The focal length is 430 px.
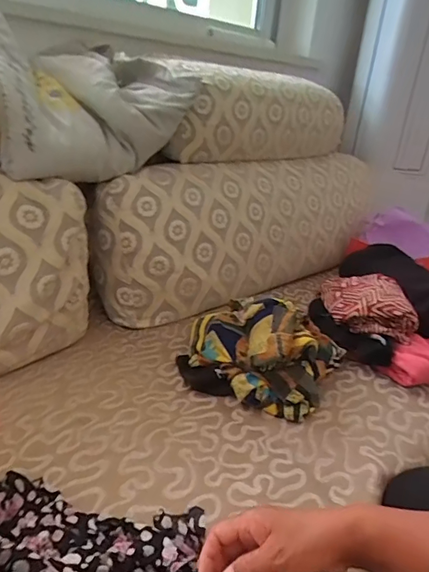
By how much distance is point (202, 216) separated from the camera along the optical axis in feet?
3.210

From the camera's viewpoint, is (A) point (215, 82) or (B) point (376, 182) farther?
(B) point (376, 182)

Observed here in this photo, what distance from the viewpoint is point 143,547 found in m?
0.455

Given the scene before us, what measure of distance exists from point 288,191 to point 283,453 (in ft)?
2.340

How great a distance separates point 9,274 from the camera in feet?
2.368

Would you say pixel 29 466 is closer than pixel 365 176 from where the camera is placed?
Yes

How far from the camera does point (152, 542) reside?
0.459 meters

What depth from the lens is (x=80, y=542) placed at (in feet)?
1.426

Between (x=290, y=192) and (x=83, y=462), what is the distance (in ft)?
2.759

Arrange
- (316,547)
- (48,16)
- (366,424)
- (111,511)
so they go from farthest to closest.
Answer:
(48,16)
(366,424)
(111,511)
(316,547)

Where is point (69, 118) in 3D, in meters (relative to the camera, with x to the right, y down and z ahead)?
(-0.282, -0.327, 0.838)

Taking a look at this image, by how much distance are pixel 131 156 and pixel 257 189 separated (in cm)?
33.5

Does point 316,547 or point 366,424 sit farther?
point 366,424

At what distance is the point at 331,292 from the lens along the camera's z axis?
92.1 cm

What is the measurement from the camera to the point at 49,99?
838 mm

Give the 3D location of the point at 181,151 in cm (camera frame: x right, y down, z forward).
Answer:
(-7.6, -31.2, 100.0)

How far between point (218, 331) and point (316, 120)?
70.4 cm

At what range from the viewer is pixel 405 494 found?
1.936 feet

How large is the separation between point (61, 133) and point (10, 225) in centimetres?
20.9

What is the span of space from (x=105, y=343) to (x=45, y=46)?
713 millimetres

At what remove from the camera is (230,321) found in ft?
2.805

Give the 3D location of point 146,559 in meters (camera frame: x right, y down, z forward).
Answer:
(-0.070, 0.281, 0.441)

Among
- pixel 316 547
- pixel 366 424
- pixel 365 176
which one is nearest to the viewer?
pixel 316 547
